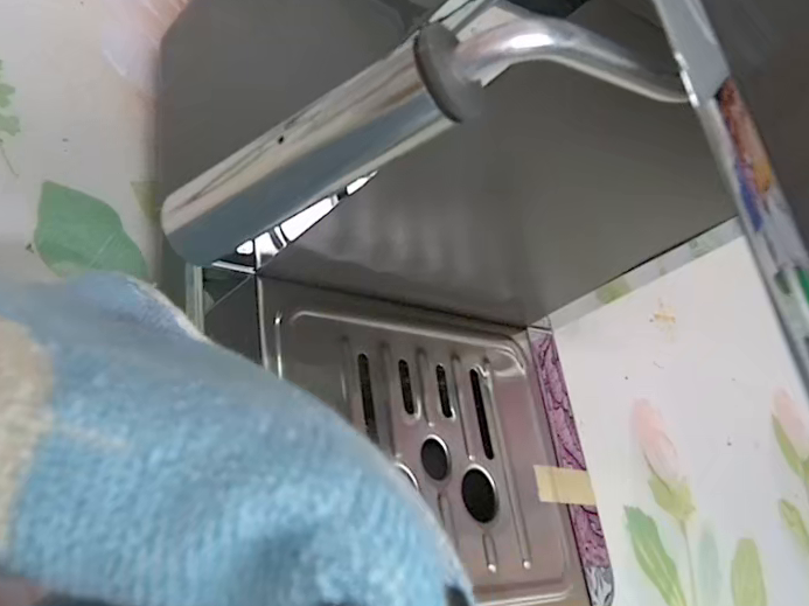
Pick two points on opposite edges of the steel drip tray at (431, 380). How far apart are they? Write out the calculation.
Physical size ≈ 13.0 cm
Edge pixels: (348, 294), (586, 588)
Size in the image = √((586 - 348)² + (588 - 294)²) = 378 px
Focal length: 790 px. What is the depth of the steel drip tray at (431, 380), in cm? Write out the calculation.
Depth = focal length × physical size / size in the image = 790 × 13.0 / 378 = 27.2 cm
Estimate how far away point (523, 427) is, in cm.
29.2
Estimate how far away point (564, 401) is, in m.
0.32
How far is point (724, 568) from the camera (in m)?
0.41
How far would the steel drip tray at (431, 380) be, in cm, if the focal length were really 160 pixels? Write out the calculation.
Depth = focal length × physical size / size in the image = 160 × 13.0 / 378 = 5.5 cm
